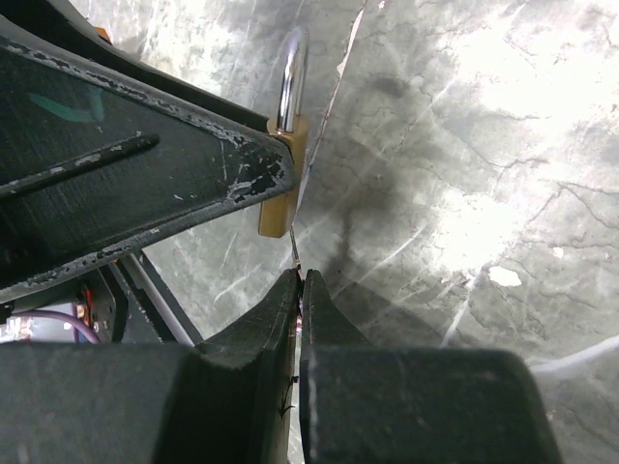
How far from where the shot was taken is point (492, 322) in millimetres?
109

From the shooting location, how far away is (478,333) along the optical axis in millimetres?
112

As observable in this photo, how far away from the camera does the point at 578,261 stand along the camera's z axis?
93 mm

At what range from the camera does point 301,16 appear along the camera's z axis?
0.154 meters

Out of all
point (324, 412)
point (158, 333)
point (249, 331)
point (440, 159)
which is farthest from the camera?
point (158, 333)

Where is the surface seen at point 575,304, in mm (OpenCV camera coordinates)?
(65, 19, 94)

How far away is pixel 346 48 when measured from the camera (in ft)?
0.456

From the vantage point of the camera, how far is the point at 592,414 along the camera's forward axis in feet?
0.305

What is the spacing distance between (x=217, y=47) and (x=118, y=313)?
23.1 centimetres

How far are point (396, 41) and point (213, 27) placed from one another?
0.120 meters

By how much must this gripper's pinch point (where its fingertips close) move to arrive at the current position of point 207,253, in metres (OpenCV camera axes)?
(-0.058, -0.005, 0.072)

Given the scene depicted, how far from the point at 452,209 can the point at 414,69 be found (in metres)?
0.046

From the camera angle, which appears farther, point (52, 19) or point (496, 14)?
point (52, 19)

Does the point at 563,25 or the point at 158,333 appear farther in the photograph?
the point at 158,333

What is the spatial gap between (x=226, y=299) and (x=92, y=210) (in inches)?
4.74

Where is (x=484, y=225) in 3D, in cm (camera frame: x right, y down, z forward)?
(4.8, -0.1, 10.9)

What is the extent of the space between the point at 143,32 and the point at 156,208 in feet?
0.741

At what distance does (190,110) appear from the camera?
92 millimetres

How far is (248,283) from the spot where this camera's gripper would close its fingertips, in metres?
0.054

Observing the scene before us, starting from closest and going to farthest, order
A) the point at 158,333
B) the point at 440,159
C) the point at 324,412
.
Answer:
the point at 324,412
the point at 440,159
the point at 158,333

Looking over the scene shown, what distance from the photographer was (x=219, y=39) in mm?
198

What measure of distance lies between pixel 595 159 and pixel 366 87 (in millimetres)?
74

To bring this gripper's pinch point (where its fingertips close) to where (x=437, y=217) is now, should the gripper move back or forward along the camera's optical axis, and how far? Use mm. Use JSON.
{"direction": "back", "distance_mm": 31}

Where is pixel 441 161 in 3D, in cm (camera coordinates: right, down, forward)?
(3.8, -2.1, 11.6)

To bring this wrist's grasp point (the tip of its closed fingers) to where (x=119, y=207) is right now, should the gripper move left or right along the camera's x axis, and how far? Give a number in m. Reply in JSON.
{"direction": "left", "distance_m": 0.046}

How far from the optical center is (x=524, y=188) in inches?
3.95
